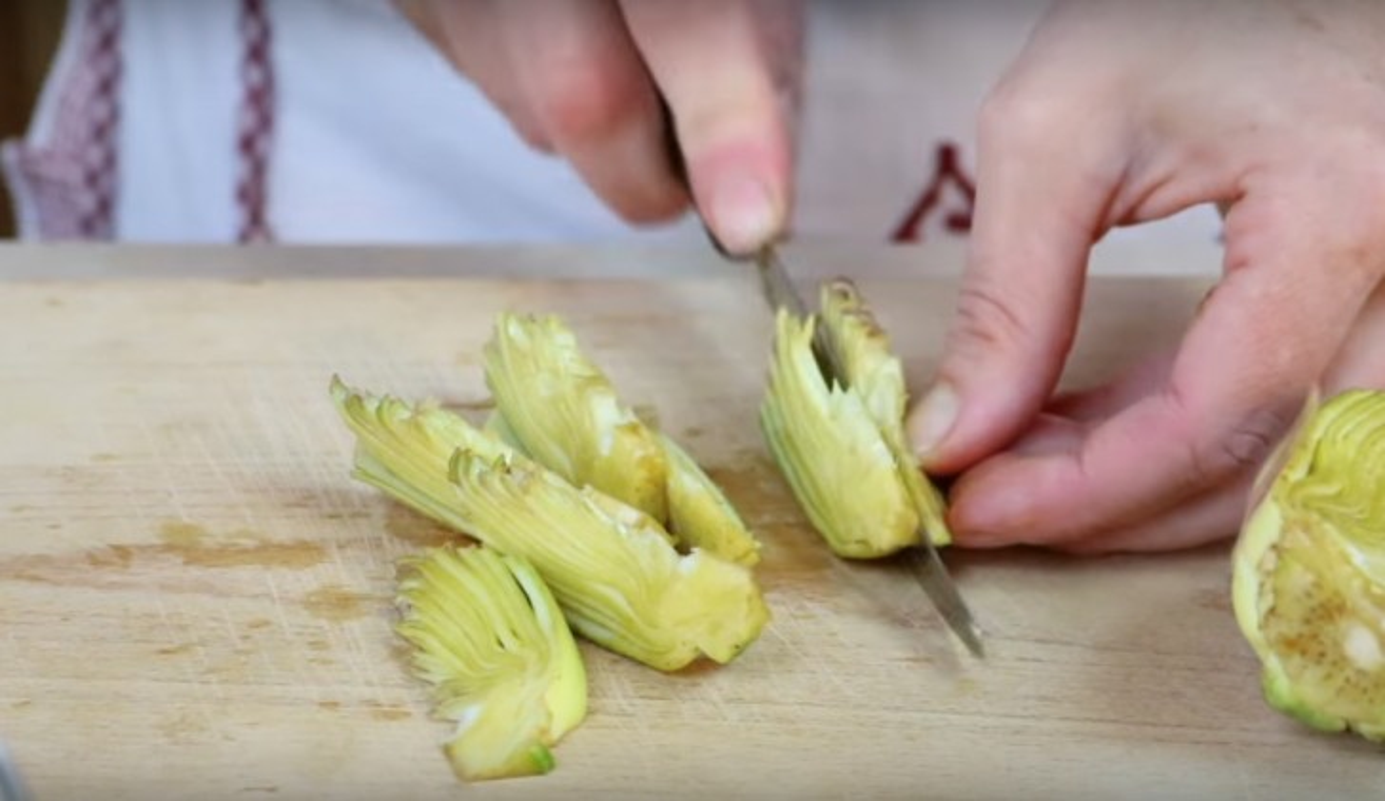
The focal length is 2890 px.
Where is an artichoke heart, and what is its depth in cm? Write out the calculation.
Position in the image: (562, 537)
Edges: (333, 392), (748, 644)
Span in pixels = sqrt((748 - 333)^2 + (644 - 392)^2) = 486 px
Actual span: about 7.5 cm
Depth = focal length * actual span / span in pixels = 2890 * 7.5 / 486 = 44.6 cm
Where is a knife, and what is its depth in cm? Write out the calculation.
Position in the image: (838, 373)
Edges: (663, 103), (982, 655)
Span in pixels = sqrt((982 - 663)^2 + (655 - 103)^2) = 638 px
Actual span: about 10.3 cm
Depth = focal length * actual span / span in pixels = 2890 * 10.3 / 638 = 46.7 cm
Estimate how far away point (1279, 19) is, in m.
0.481
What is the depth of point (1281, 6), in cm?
48.4
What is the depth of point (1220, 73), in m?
0.476
